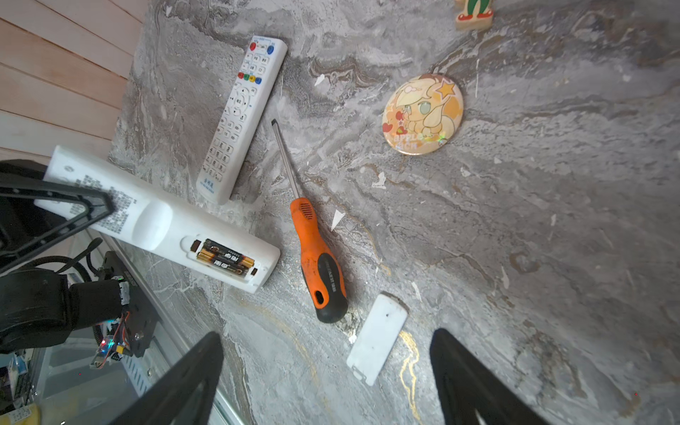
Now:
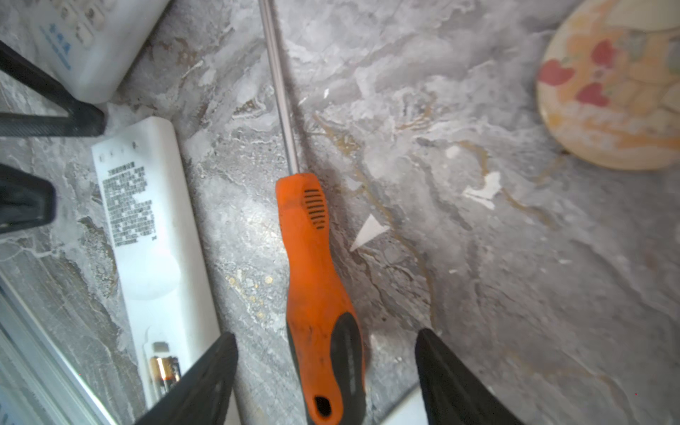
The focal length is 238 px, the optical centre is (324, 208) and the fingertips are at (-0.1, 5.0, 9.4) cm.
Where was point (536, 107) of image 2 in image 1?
[387, 141]
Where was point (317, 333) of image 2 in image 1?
[311, 261]
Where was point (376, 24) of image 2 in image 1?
[321, 130]
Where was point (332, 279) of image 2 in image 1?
[318, 240]
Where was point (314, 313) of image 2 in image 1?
[309, 253]
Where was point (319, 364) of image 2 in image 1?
[314, 274]
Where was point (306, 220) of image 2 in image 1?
[302, 216]
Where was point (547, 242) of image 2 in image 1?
[412, 195]
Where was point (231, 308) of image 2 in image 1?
[280, 284]
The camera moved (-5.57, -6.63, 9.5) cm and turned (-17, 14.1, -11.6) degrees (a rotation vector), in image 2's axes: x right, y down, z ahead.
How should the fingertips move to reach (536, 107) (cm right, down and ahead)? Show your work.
Same point in image 1: (387, 141)
Lens distortion: small
With the camera's turn undone = (387, 141) rotated by (17, -14.1, 11.6) degrees = (352, 71)
Parallax in x = 352 - 536 = -184 px
Pixels from centre = 352 - 324 = 28 px
Depth = (focal length * move right - pixels from centre * move ahead) / parallax = (238 * (-5.57) - 28 * 9.5) / (-184) = (-1325.66 - 266) / (-184) = -1591.66 / (-184) = 8.7 cm
Right of the camera ~ 7.8 cm
Down from the camera ~ -3.5 cm
Offset = (right, down, depth) - fingertips = (7.8, -3.5, 8.7) - (-0.1, 5.0, 9.4) = (7.9, -8.5, -0.7) cm
Between the fingers? no
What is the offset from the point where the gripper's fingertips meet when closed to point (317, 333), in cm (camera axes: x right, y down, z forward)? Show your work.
Same point in image 1: (311, 261)
Lens distortion: small
With the camera's turn undone = (311, 261) rotated by (17, -14.1, 11.6) degrees = (247, 181)
Parallax in y = 181 - 333 = -152 px
Pixels from centre = 181 - 208 = -27 px
Depth = (focal length * move down - pixels from centre * move ahead) / parallax = (238 * (-6.63) - (-27) * 9.5) / (-152) = (-1577.94 - (-256.5)) / (-152) = -1321.44 / (-152) = 8.7 cm
Right of the camera ~ -0.2 cm
Down from the camera ~ 4.3 cm
Offset = (right, down, depth) - fingertips = (-0.2, 4.3, 8.7) - (-0.1, 5.0, 9.4) = (-0.1, -0.7, -0.7) cm
Between the fingers? maybe
